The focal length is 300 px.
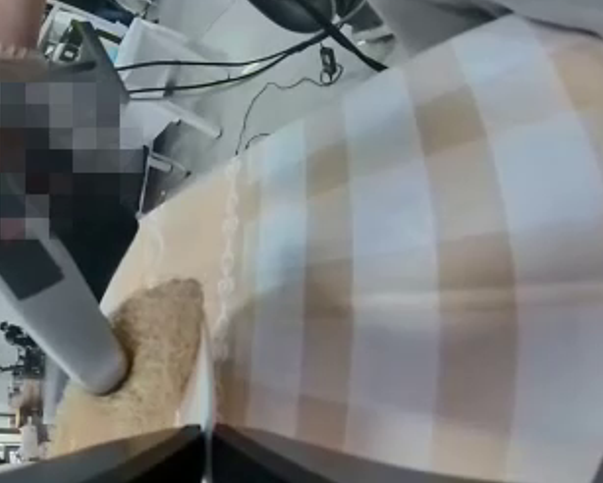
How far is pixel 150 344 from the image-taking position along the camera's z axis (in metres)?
0.115

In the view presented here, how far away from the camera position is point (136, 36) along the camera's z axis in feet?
4.604

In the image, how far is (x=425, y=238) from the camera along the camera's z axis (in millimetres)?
140

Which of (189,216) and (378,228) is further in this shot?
(189,216)

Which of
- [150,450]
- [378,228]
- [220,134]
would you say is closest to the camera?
[150,450]

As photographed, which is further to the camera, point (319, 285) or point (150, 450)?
point (319, 285)

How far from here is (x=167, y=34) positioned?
1527 millimetres

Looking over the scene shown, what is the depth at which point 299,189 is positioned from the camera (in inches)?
7.71

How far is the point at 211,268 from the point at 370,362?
150 mm

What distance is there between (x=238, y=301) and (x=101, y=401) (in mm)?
116

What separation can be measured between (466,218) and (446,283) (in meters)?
0.029

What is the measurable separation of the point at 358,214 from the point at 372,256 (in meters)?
0.024

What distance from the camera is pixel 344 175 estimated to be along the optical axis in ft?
0.579

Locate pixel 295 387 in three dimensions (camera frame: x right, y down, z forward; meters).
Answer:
(0.000, 0.082, 0.158)

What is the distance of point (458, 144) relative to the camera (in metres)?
0.140

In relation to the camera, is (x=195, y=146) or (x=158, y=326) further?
(x=195, y=146)

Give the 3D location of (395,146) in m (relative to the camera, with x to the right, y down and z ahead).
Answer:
(0.051, -0.050, 0.161)

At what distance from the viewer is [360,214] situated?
164 millimetres

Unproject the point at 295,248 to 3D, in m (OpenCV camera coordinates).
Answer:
(-0.003, 0.004, 0.186)

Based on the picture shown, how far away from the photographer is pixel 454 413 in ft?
0.360

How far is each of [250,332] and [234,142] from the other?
146.6 centimetres

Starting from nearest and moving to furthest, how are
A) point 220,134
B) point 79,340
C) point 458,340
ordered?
point 79,340 < point 458,340 < point 220,134

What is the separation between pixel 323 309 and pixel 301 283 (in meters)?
0.022
